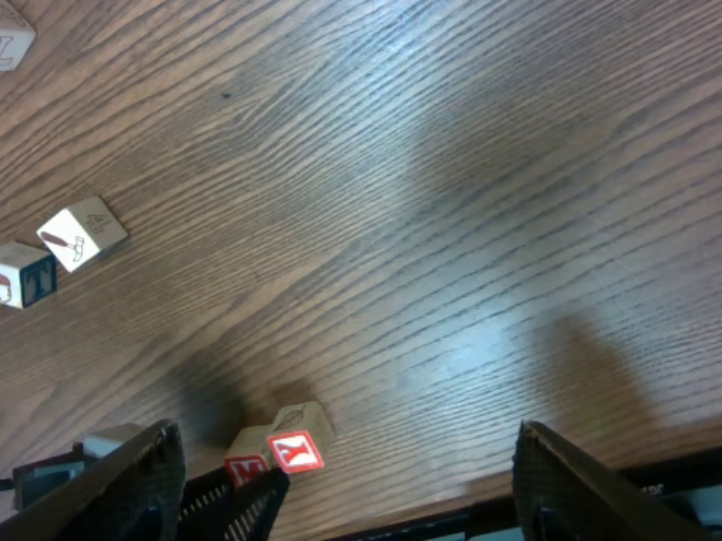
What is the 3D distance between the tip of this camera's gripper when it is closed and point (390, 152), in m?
0.187

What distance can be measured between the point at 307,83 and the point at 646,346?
231 millimetres

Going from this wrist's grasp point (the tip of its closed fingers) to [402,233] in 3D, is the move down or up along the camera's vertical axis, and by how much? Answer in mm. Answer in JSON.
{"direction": "up", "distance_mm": 55}

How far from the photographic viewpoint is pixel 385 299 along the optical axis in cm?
28.8

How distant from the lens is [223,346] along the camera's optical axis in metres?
0.322

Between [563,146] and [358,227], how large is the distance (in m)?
0.111

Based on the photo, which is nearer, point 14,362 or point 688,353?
point 688,353

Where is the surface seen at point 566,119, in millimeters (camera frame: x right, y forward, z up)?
(98, 234, 72)

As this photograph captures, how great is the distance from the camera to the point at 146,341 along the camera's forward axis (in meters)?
0.332

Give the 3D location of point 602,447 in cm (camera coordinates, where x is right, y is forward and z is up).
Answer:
(14.8, 30.2, -10.8)

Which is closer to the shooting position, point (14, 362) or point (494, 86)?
point (494, 86)

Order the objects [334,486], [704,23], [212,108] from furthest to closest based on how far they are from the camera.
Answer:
[334,486] → [212,108] → [704,23]

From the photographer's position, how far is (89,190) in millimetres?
293

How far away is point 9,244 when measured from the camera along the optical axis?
0.311m

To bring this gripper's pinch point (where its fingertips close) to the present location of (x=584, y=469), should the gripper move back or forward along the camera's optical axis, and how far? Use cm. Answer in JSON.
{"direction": "back", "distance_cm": 2.3}

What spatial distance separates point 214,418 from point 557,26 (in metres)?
0.318

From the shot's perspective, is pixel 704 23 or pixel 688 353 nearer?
pixel 704 23

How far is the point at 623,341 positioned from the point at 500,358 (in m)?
0.067

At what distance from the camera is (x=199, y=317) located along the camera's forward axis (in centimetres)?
31.6

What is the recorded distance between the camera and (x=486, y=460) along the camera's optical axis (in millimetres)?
321

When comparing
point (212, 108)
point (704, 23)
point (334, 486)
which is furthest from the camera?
point (334, 486)

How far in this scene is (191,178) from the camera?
279 millimetres

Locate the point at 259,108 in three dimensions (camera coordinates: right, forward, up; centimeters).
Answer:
(-5.4, 25.7, 8.6)

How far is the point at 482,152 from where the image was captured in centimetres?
24.7

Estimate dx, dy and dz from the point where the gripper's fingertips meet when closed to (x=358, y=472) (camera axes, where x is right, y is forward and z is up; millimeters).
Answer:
(1, 250, -108)

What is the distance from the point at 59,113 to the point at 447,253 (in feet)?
0.781

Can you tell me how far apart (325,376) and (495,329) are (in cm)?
11.1
